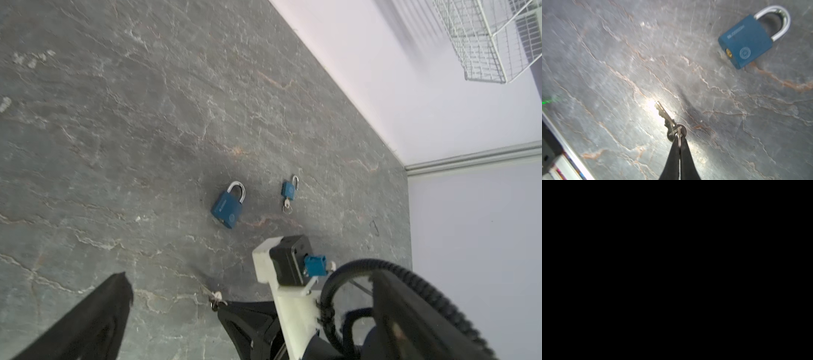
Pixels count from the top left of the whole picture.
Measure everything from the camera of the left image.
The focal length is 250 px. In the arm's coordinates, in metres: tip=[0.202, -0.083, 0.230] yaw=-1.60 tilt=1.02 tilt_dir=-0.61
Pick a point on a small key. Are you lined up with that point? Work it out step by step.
Small key: pixel (287, 206)
Where the gripper would land if lowered vertically: (96, 259)
Offset right in the image: about 0.287 m
Offset up in the image: about 0.066 m
Image right, in the arm's axes = (cos(yaw), sin(yaw)) = (cos(-1.60), sin(-1.60)) = (-0.029, -1.000)
Image up, in the arm's axes = (-sin(yaw), cos(yaw)) = (1.000, -0.029)
Move = offset right * image right + offset up * image up = 0.287 * (-0.029, -1.000) + 0.066 * (1.000, -0.029) = (0.058, -0.289) m
New position = tip + move = (0.202, -0.083) + (0.058, -0.289) = (0.260, -0.372) m
Length of the move = sqrt(0.058^2 + (-0.289)^2) = 0.295 m
Lined up (within 0.02 m)? 0.295 >= 0.02, so no
